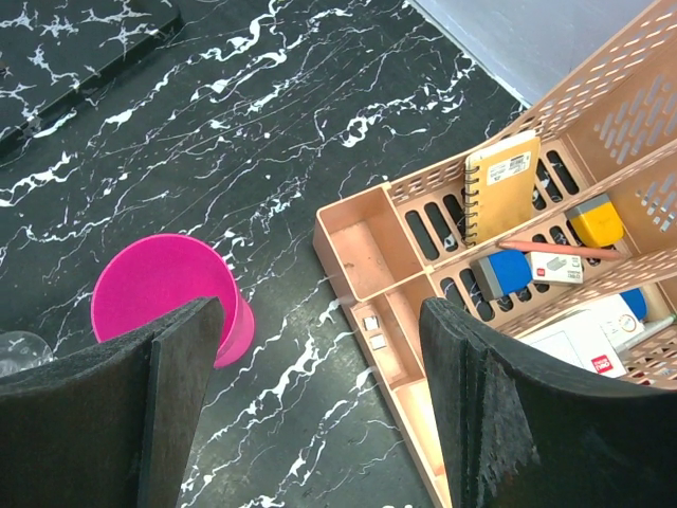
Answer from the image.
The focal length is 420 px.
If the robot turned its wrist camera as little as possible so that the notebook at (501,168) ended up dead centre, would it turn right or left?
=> right
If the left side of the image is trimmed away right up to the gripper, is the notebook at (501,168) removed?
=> no
